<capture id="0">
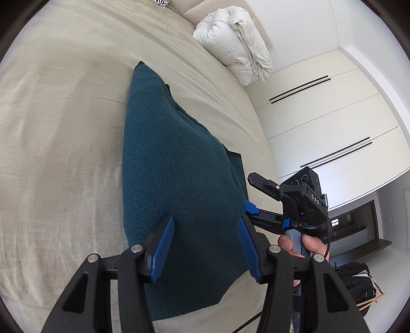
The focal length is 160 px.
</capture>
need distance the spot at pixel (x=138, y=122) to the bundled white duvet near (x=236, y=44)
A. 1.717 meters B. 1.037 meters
B
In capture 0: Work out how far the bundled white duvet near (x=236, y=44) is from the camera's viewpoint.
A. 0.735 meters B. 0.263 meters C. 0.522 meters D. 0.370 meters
A
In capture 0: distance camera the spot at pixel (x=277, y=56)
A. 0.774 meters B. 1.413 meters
B
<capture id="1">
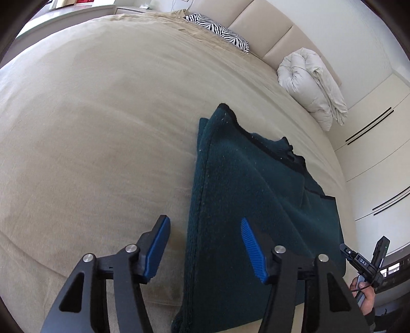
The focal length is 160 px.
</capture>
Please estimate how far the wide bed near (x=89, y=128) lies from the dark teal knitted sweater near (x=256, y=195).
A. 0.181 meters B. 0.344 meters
A
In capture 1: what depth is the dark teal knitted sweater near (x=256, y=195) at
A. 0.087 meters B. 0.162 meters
B
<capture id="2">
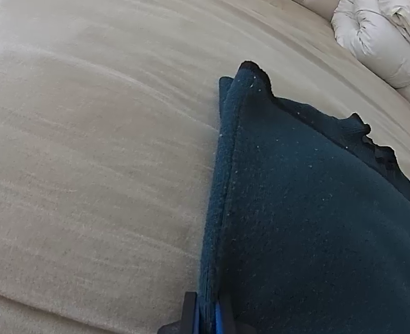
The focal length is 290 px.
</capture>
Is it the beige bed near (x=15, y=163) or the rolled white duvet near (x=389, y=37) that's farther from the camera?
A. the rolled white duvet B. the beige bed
A
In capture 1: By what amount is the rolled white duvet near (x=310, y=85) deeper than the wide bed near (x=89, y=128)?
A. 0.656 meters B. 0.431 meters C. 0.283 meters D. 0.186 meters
A
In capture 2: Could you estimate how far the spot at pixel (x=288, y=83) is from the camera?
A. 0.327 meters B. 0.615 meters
A
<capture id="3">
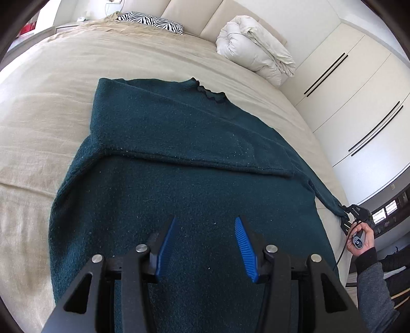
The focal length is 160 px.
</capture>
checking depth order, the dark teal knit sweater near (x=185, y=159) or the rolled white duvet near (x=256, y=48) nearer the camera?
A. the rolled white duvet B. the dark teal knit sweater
B
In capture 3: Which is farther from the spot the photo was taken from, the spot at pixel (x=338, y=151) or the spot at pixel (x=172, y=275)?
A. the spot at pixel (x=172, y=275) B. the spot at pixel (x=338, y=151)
B
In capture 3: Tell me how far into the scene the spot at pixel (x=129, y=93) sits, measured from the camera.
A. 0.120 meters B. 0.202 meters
B
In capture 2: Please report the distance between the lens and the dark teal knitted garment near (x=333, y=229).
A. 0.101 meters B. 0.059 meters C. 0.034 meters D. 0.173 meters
D
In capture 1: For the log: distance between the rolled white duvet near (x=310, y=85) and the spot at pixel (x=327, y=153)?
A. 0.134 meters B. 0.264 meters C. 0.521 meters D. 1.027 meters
C
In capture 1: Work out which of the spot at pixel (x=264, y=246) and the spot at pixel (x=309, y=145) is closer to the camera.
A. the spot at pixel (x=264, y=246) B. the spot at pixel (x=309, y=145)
A
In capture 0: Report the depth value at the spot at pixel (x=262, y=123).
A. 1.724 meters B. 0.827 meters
A
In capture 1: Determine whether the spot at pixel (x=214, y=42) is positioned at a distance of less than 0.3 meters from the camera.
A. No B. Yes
A
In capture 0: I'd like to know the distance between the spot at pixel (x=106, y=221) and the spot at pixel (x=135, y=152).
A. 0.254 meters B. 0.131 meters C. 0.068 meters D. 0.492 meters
C
